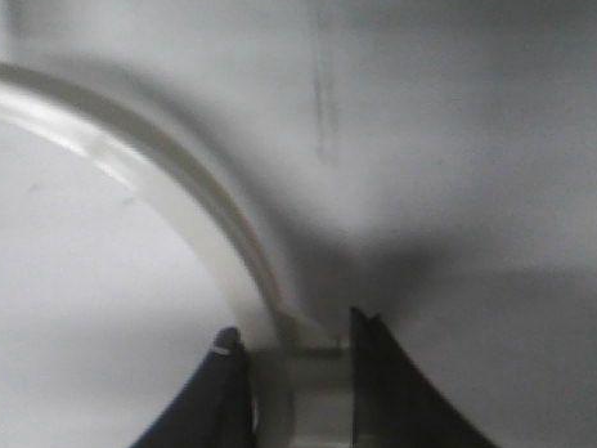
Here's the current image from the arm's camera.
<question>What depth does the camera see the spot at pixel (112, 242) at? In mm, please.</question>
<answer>135 millimetres</answer>
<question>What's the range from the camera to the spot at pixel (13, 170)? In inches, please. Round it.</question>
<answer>5 inches</answer>
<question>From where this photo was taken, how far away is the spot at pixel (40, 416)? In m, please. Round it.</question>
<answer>0.15 metres</answer>
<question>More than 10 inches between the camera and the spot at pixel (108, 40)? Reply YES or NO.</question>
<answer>NO</answer>
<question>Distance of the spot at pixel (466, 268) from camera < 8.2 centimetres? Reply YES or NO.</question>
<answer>NO</answer>
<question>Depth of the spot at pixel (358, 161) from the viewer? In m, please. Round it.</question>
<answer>0.13 metres</answer>
